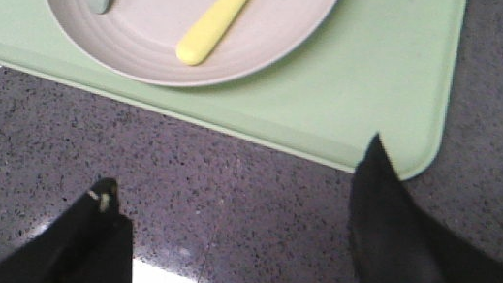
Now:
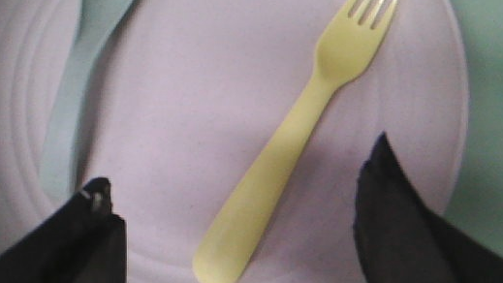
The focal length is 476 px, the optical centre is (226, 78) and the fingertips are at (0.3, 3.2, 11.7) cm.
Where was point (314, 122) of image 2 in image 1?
out of view
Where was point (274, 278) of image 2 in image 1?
[225, 63]
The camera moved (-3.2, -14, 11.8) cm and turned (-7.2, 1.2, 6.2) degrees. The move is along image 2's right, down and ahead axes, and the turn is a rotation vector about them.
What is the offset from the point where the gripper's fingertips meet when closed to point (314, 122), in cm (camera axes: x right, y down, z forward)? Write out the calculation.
In image 1: out of view, so can't triangulate
Depth by eye ~ 22.3 cm
Right of the camera = (x - centre x) * depth / focal length = (314 - 226) * 22.3 / 476 = 4.1 cm
Down from the camera = (y - centre y) * depth / focal length = (122 - 78) * 22.3 / 476 = 2.1 cm
From the fingertips = (right, down, depth) - fingertips = (4.1, 2.1, 22.3) - (0.3, 3.2, 11.7) = (3.8, -1.1, 10.6) cm
Is that point where the fingertips would close? no
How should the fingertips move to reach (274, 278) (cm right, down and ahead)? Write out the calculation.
In image 1: (225, 63)
Lens distortion: small
Without the rotation = (225, 63) rotated by (7.2, -1.2, -6.2) degrees = (210, 3)
Disparity in y = 3 - 278 = -275 px
Pixels from centre = 3 - 78 = -75 px
Depth = (focal length * move down - pixels from centre * move ahead) / disparity = (476 * (-14) - (-75) * 11.8) / (-275) = (-6664 - (-885)) / (-275) = -5779 / (-275) = 21.0 cm
Right of the camera = (x - centre x) * depth / focal length = (274 - 226) * 21.0 / 476 = 2.1 cm
Down from the camera = (y - centre y) * depth / focal length = (278 - 78) * 21.0 / 476 = 8.8 cm
From the fingertips = (right, down, depth) - fingertips = (2.1, 8.8, 21.0) - (0.3, 3.2, 11.7) = (1.8, 5.6, 9.3) cm
Is that point where the fingertips would close? no
